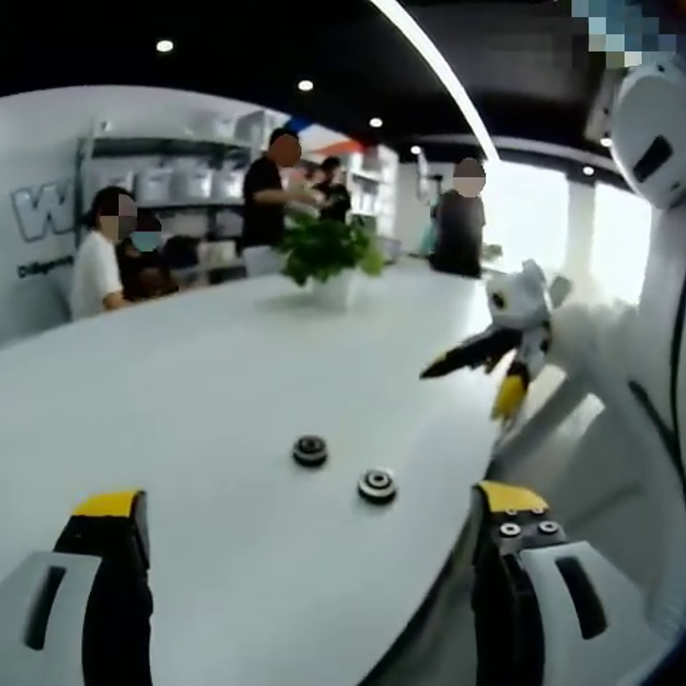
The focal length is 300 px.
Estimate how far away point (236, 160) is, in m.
2.564
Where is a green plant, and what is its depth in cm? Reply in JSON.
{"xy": [319, 249], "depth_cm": 86.8}
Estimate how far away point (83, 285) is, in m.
1.091
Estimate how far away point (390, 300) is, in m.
1.076
